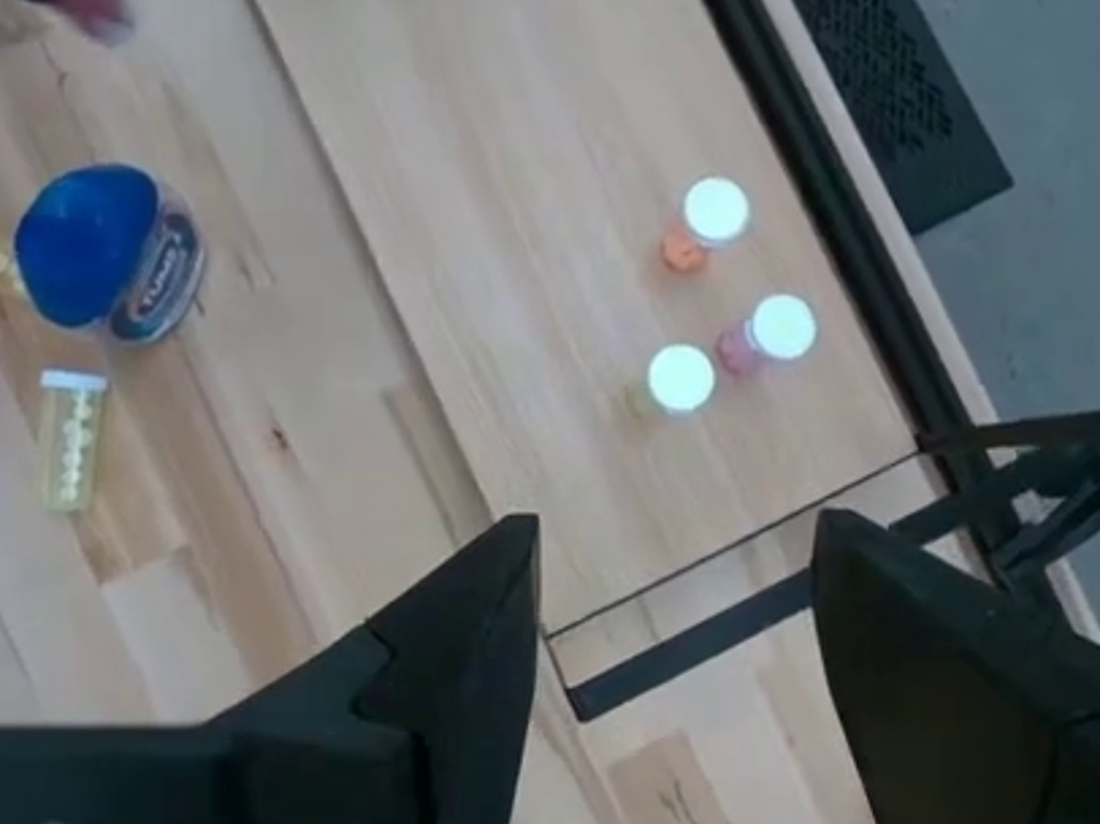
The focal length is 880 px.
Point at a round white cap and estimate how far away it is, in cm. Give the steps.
Location: (781, 326)
Opposite edges: (761, 349), (807, 303)
Size in pixels = sqrt((807 - 761)^2 + (349 - 303)^2) = 65 px
Physical size: about 2.8 cm
Depth = focal length * physical size / size in pixels = 880 * 2.8 / 65 = 37.9 cm
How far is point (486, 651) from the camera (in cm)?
7.5
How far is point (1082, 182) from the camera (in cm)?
145.3
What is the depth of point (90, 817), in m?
0.04
